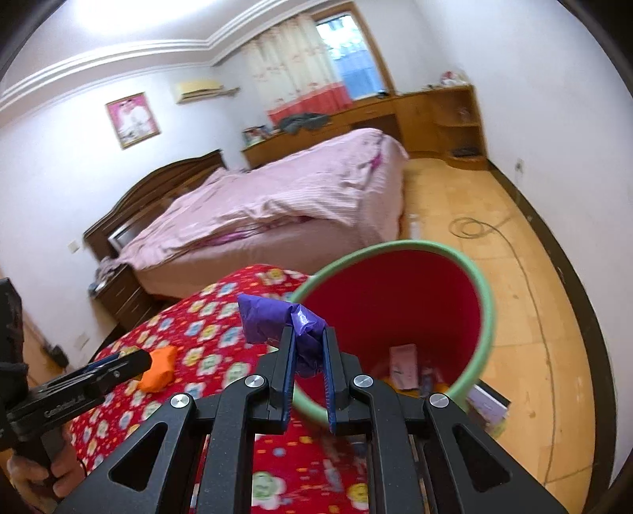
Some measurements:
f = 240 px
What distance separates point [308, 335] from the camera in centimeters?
11.3 cm
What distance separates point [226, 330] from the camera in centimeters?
34.5 cm
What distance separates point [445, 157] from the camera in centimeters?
206.8 cm
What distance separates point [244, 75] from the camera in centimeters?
279.6 cm
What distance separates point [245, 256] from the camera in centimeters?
99.1 cm
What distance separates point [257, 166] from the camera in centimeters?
343.8 cm
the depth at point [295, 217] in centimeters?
85.0 cm
